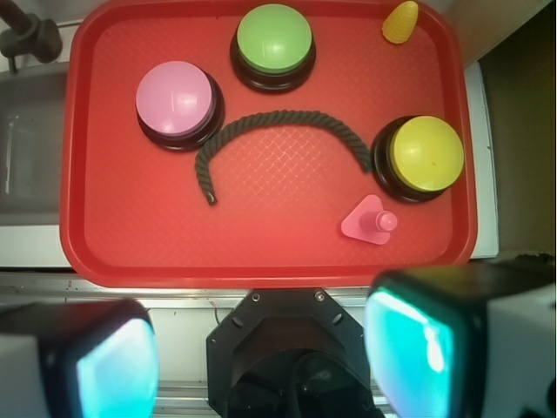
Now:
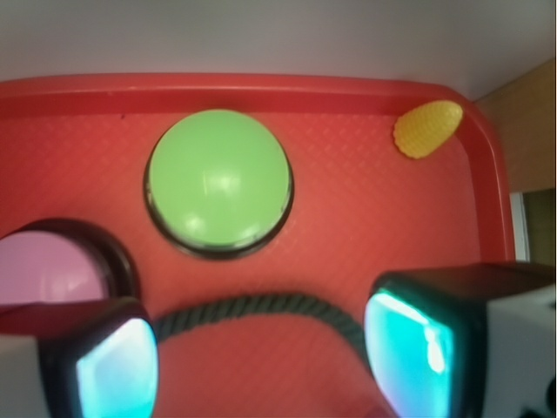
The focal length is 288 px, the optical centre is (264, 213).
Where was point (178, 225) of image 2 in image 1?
[251, 59]
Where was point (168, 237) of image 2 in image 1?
[242, 77]
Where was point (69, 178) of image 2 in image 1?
[186, 50]
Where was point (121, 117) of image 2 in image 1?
[216, 18]
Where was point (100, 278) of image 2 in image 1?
[210, 86]
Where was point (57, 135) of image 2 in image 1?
[180, 27]
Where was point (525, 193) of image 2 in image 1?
[484, 76]
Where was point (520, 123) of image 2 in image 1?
[466, 18]
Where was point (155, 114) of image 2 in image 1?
[235, 16]
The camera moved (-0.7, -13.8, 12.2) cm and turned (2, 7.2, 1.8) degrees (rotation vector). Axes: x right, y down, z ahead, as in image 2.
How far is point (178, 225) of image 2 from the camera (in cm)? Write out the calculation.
Same point in image 1: (251, 59)
Lens distortion: small
Corrected for the turn = (251, 59) rotated by (-2, -7.2, -1.8) degrees = (210, 71)
Shift in y = 71 − 225 = -154 px
Pixels from centre = 71 − 213 = -142 px
Depth = (focal length × move down − pixels from centre × move ahead) / shift = (288 × (-13.8) − (-142) × 12.2) / (-154) = (-3974.4 − (-1732.4)) / (-154) = -2242 / (-154) = 14.6 cm
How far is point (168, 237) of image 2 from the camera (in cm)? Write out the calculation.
Same point in image 1: (242, 77)
Lens distortion: small
Corrected for the turn = (242, 77) rotated by (-2, -7.2, -1.8) degrees = (202, 88)
Shift in y = 88 − 237 = -149 px
Pixels from centre = 88 − 213 = -125 px
Depth = (focal length × move down − pixels from centre × move ahead) / shift = (288 × (-13.8) − (-125) × 12.2) / (-149) = (-3974.4 − (-1525)) / (-149) = -2449.4 / (-149) = 16.4 cm
